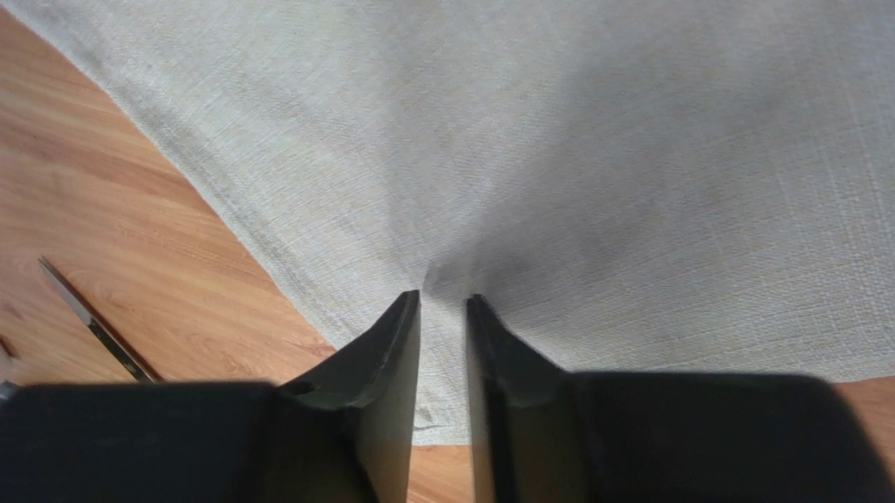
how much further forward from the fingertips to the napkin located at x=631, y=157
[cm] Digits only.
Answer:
0.9
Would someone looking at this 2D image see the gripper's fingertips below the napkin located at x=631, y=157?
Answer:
yes
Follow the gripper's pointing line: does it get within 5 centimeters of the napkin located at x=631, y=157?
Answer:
no
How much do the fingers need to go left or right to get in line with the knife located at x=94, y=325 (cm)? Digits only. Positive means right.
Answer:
-20.8
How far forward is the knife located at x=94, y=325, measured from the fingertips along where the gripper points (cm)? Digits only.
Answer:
5.3
